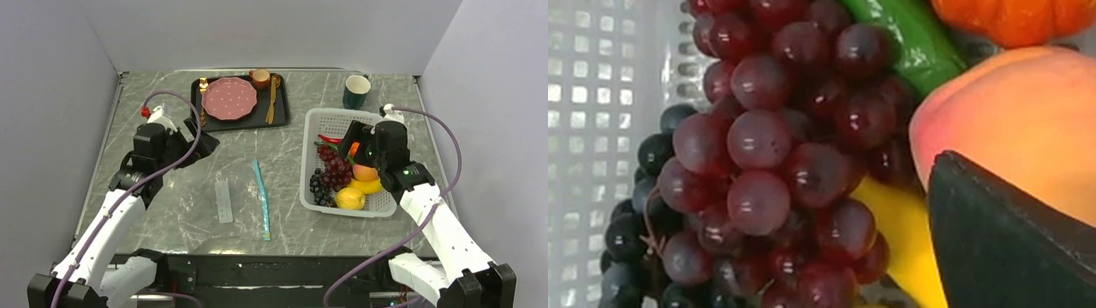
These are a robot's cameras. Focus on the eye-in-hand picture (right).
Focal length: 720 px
<question>Set the gripper width for the grapes seen at (774,118): how wide is it?</question>
<answer>2.2cm.</answer>
